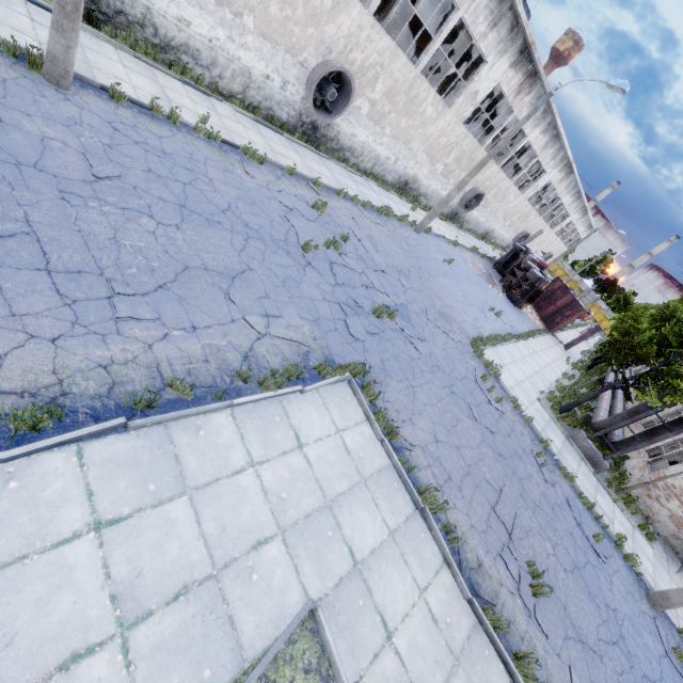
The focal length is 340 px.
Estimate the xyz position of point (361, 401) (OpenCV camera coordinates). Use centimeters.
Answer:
(44, 134, 759)

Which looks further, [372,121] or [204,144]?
[372,121]

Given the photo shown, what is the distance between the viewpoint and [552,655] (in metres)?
6.81

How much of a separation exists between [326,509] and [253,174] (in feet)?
33.2

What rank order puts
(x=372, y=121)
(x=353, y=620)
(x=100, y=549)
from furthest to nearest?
(x=372, y=121) > (x=353, y=620) > (x=100, y=549)

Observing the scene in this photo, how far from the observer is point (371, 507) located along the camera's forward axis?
614 centimetres

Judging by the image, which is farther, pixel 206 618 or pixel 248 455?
pixel 248 455

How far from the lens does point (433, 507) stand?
270 inches

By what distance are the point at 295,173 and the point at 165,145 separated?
18.2 feet

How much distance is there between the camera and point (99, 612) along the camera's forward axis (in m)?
3.30

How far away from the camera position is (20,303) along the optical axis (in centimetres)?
447

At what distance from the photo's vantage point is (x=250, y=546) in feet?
14.7

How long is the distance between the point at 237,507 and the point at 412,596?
11.0 ft

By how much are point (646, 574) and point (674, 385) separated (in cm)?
707

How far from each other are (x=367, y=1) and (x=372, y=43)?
140 cm

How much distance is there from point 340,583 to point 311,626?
71cm

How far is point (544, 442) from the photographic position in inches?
515

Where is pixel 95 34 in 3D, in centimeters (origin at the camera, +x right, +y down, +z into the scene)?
(-708, -884, 984)

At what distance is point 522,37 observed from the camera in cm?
1789

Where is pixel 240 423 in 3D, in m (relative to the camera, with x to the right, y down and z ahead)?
(-1.62, 1.31, 5.48)

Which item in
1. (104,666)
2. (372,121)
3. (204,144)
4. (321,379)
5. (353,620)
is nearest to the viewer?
(104,666)

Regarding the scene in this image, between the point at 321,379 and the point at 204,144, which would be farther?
the point at 204,144

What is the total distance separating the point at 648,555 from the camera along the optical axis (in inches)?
520
